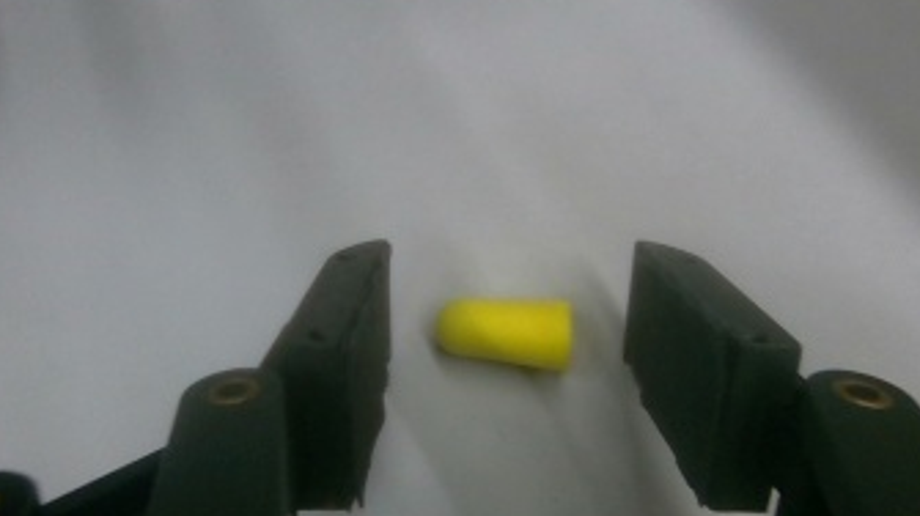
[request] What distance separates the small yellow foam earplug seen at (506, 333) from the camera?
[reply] Approx. 102 millimeters.
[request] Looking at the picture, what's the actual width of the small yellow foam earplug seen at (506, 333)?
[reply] Approx. 11 millimeters.
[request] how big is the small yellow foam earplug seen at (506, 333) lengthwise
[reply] Approx. 25 millimeters.
